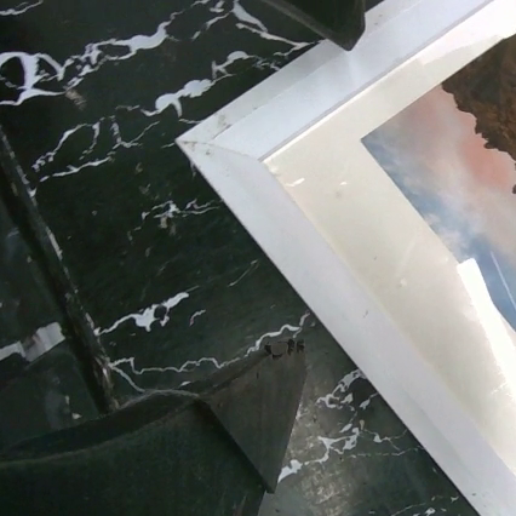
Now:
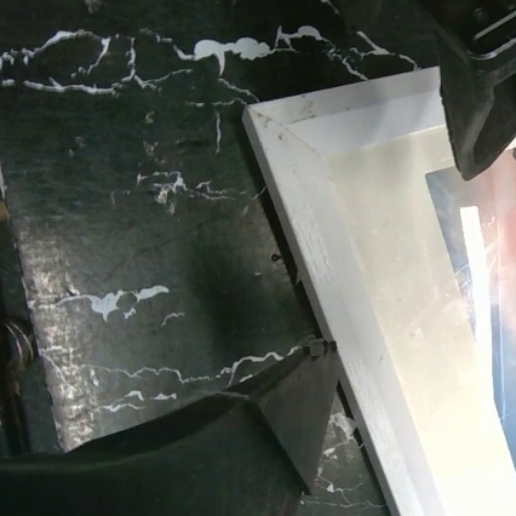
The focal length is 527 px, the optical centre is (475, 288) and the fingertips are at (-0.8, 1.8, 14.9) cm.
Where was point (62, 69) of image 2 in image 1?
[74, 156]
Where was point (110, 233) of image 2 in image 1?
[135, 262]
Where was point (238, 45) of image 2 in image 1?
[186, 89]
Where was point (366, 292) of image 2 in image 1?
[340, 259]
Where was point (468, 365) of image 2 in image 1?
[468, 300]
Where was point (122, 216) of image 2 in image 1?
[139, 247]
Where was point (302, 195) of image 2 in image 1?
[244, 194]
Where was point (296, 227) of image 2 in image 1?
[247, 223]
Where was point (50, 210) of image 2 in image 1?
[91, 257]
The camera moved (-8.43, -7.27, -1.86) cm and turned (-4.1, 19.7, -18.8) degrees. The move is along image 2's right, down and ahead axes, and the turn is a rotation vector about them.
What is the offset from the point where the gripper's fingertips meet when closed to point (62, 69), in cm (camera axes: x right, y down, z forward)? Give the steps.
Match in image 1: (74, 156)
Lens distortion: small
With the camera's turn undone = (74, 156) rotated by (4.1, -19.7, 18.8) degrees = (-238, -174)
Parallax in x = -238 - 62 = -300 px
Pixels from centre = -238 - 475 = -713 px
Depth = (focal length * move right - pixels from centre * move ahead) / parallax = (527 * (-8.43) - (-713) * (-1.86)) / (-300) = (-4442.61 - 1326.18) / (-300) = -5768.79 / (-300) = 19.2 cm
Right of the camera: about -15.3 cm
Down from the camera: about -8.1 cm
Offset = (right, down, depth) - fingertips = (-15.3, -8.1, 19.2) - (-0.8, 1.8, 14.9) = (-14.5, -9.9, 4.3) cm
Between the fingers? no
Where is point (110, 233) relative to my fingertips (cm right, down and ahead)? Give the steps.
Match in image 1: (135, 262)
Lens distortion: small
With the camera's turn undone = (135, 262) rotated by (4.1, -19.7, 18.8) degrees = (-168, 19)
Parallax in x = -168 - 110 = -278 px
Pixels from centre = -168 - 475 = -643 px
Depth = (focal length * move right - pixels from centre * move ahead) / parallax = (527 * (-8.43) - (-643) * (-1.86)) / (-278) = (-4442.61 - 1195.98) / (-278) = -5638.59 / (-278) = 20.3 cm
Right of the camera: about -14.2 cm
Down from the camera: about -2.2 cm
Offset = (right, down, depth) - fingertips = (-14.2, -2.2, 20.3) - (-0.8, 1.8, 14.9) = (-13.4, -4.0, 5.4) cm
Between the fingers? no
